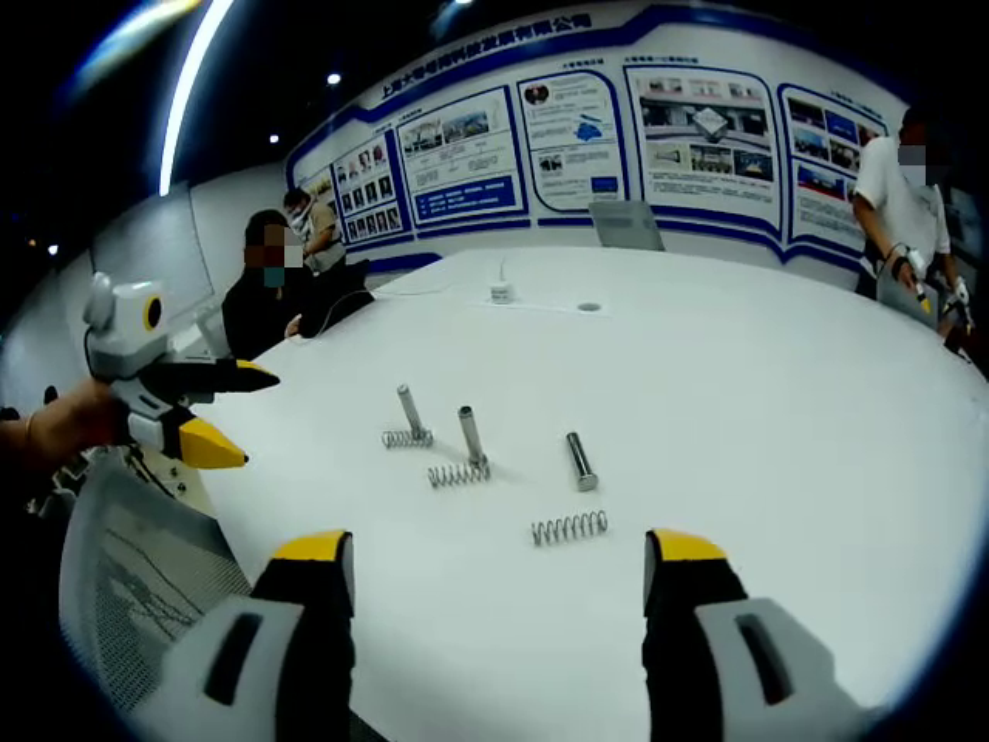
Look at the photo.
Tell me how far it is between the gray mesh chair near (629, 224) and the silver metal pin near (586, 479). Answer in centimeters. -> I get 148.5 centimeters.
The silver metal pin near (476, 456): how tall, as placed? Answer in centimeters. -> It's 5.6 centimeters tall.
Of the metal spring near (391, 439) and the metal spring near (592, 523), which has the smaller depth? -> The metal spring near (592, 523) is closest.
